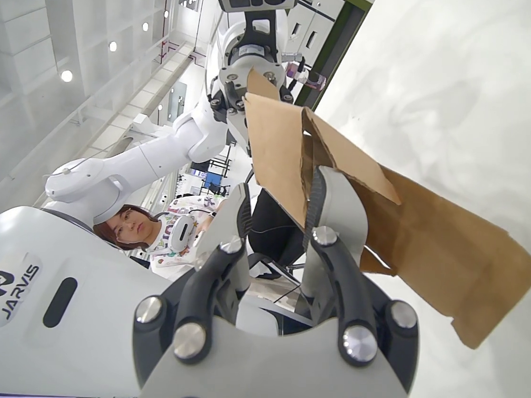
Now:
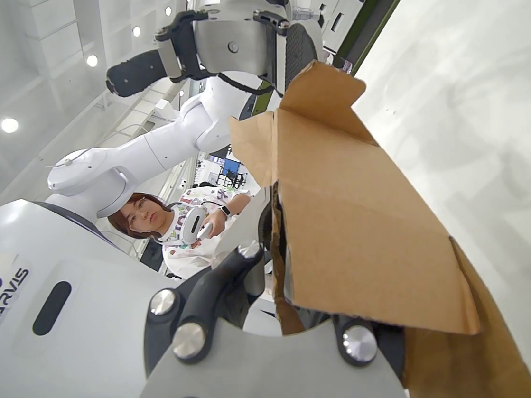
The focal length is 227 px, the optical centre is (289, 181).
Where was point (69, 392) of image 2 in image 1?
[76, 383]
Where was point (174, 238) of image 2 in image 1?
[162, 247]
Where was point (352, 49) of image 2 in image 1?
[325, 65]
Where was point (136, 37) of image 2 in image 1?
[113, 52]
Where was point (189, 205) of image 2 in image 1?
[176, 214]
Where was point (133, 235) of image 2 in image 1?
[120, 246]
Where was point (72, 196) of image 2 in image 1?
[71, 203]
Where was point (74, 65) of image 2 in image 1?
[48, 80]
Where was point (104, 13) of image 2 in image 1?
[80, 28]
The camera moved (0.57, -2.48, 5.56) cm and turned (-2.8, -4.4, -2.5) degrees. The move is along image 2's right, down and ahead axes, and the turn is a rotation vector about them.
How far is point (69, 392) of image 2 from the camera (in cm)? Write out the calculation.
In image 1: (76, 383)
Lens distortion: too large to triangulate
Depth ≈ 26.0 cm
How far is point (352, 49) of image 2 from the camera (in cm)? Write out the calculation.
In image 1: (325, 65)
Lens distortion: small
Without the rotation = (325, 65) rotated by (2.8, 4.4, 2.5) degrees = (350, 51)
Parallax in x = 350 - 352 = -2 px, too small to triangulate
Depth ≈ 95.6 cm
